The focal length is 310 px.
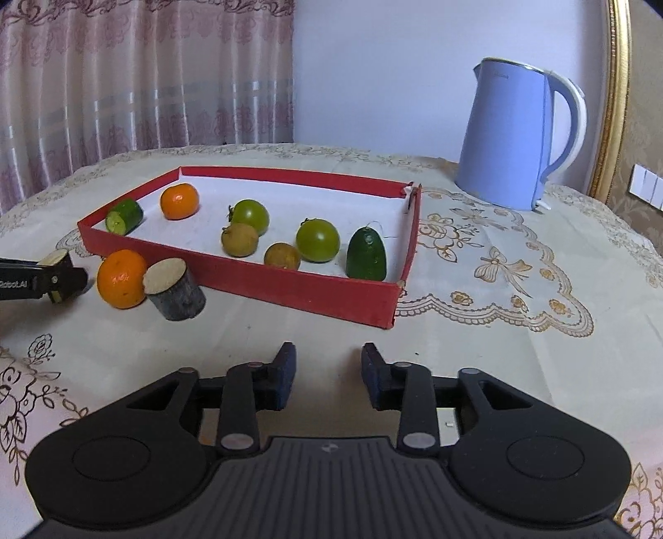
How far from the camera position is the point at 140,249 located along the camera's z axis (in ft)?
0.70

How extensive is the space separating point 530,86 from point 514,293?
0.33 meters

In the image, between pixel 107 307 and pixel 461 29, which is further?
pixel 461 29

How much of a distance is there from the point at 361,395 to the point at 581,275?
290 mm

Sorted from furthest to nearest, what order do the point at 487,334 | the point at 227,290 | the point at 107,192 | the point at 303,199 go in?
1. the point at 107,192
2. the point at 303,199
3. the point at 227,290
4. the point at 487,334

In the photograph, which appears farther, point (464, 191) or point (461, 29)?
point (461, 29)

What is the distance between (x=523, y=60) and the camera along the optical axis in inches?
25.97

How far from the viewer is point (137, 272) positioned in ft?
0.63

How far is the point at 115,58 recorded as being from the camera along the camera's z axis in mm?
622

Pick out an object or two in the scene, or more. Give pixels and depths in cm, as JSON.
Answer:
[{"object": "embroidered tablecloth", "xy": [497, 265], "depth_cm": 26.3}, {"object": "light blue kettle", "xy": [514, 137], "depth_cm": 36.2}]

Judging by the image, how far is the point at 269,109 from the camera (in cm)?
124.0

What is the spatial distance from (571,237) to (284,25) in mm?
1375

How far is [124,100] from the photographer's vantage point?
0.72m

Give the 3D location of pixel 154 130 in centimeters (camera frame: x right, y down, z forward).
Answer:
(-62.9, -52.1, 90.0)

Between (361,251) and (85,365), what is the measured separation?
20.6cm

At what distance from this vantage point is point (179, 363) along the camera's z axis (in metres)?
0.16

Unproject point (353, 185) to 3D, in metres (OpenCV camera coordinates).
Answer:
(0.028, -0.102, 0.340)

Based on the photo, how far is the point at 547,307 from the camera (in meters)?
0.21
